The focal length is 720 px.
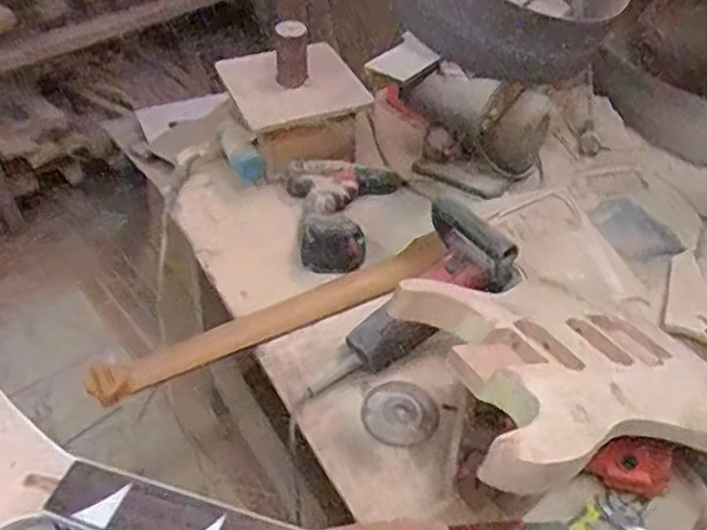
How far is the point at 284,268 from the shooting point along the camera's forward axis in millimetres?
1006

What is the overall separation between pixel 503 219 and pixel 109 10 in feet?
4.33

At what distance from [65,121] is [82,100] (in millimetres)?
216

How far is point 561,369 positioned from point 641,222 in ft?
1.63

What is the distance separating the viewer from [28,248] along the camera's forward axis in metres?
2.01

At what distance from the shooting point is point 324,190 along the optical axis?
3.502 ft

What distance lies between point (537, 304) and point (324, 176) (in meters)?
0.42

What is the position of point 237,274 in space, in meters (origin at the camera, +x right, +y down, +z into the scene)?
(-0.163, 0.013, 1.011)

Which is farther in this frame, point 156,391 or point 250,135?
point 156,391

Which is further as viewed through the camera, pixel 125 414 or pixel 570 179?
pixel 125 414

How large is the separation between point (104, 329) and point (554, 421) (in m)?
1.56

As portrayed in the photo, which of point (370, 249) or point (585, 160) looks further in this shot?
point (585, 160)

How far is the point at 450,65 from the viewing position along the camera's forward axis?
2.997 feet

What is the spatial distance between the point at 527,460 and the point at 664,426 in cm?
21.1

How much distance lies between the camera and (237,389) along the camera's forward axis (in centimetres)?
159.5

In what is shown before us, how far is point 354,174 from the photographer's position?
110.5 cm

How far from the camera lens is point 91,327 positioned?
6.254 feet

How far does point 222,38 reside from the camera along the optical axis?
85.89 inches

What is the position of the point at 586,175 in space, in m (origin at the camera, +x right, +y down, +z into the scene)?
(0.376, -0.144, 1.159)

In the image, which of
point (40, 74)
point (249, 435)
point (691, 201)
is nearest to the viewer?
point (691, 201)

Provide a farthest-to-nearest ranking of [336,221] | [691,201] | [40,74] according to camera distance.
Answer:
[40,74], [691,201], [336,221]

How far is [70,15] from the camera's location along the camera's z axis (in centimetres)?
181.9

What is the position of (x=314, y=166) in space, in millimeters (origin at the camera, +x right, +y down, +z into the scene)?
(-60, -153, 1106)
